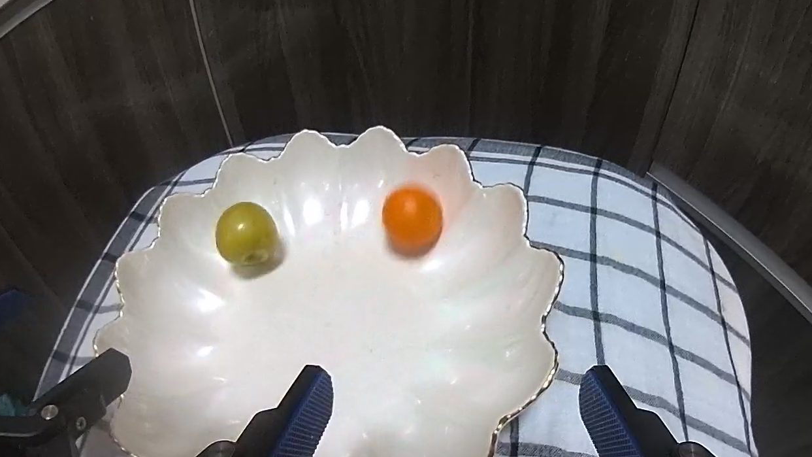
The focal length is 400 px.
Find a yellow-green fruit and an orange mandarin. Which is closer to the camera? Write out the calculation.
Yellow-green fruit: at (246, 232), depth ≈ 24.5 cm
Orange mandarin: at (413, 219), depth ≈ 27.2 cm
Comparison: 24.5 < 27.2
Closer: yellow-green fruit
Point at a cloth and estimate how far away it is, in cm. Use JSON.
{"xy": [633, 280], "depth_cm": 28.6}
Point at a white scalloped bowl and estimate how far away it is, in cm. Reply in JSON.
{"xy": [353, 332], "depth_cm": 25.2}
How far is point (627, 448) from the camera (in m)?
0.079
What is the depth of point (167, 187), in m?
0.349
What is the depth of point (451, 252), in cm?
28.1
